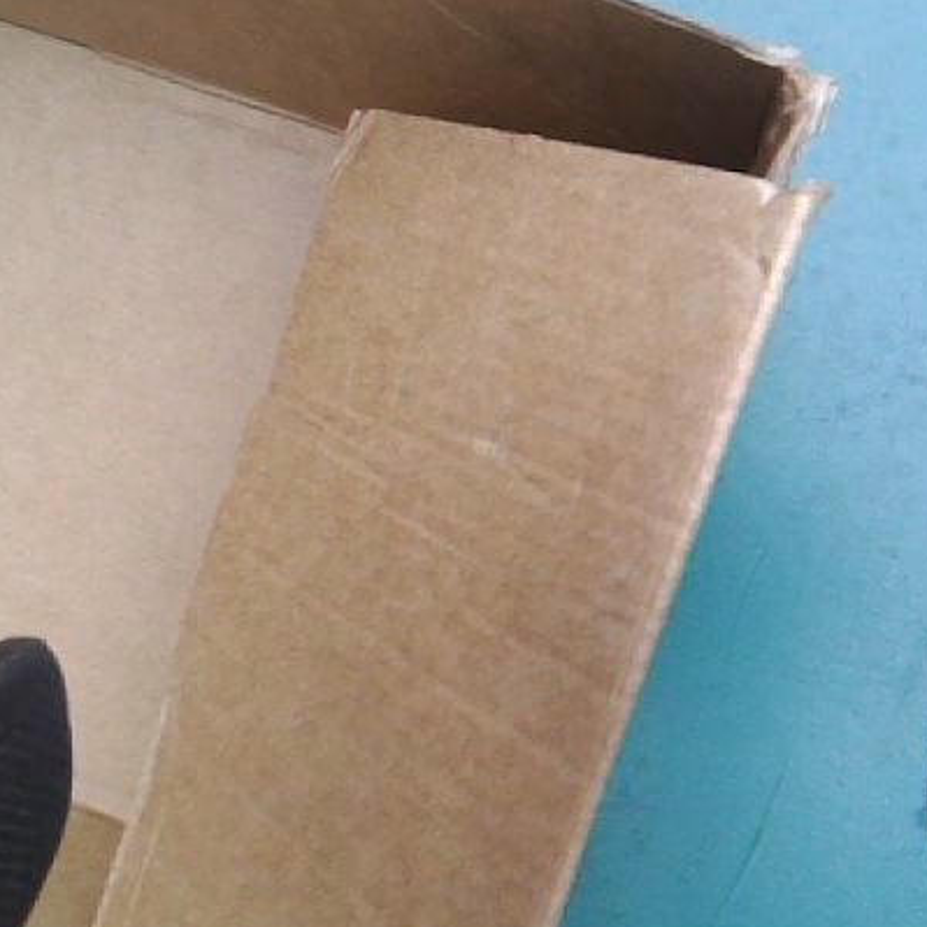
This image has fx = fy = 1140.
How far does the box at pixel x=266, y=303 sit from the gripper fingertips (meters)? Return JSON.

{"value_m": 0.178}

